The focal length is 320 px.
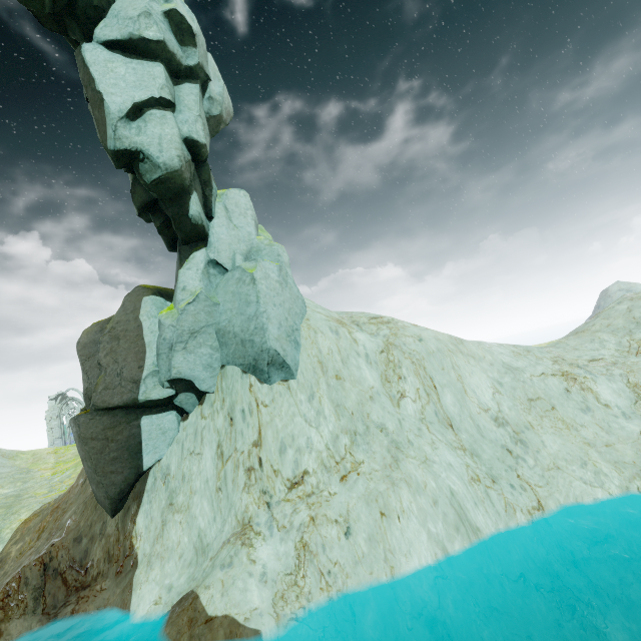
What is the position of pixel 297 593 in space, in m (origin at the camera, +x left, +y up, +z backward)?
(0.77, -9.29, -10.91)

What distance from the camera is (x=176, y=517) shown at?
14594 millimetres

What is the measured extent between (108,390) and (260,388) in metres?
7.74

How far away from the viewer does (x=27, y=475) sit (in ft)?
100

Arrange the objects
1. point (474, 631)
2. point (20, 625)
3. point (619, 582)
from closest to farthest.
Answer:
1. point (474, 631)
2. point (619, 582)
3. point (20, 625)

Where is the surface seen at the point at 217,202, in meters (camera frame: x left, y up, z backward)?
(5.83, 6.68, -18.19)

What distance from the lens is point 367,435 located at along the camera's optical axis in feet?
47.8

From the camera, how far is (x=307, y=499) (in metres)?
13.2

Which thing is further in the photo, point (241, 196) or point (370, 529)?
point (241, 196)

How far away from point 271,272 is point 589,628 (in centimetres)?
1791

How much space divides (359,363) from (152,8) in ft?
61.0

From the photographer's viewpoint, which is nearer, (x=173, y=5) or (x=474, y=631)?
(x=474, y=631)

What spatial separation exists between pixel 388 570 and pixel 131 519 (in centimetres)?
1218

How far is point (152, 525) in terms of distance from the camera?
1488 centimetres

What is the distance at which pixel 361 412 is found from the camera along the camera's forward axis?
15.2m

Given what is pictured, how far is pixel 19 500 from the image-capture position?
80.7ft

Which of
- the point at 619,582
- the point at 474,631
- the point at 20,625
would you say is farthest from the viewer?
the point at 20,625

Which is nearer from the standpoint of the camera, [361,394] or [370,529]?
[370,529]

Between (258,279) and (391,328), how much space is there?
812 cm

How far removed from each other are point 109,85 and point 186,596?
67.1ft

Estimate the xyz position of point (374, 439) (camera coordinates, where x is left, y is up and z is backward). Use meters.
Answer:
(-2.40, -5.32, -14.36)

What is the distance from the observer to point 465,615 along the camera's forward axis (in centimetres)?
1038

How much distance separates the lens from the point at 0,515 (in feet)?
70.6
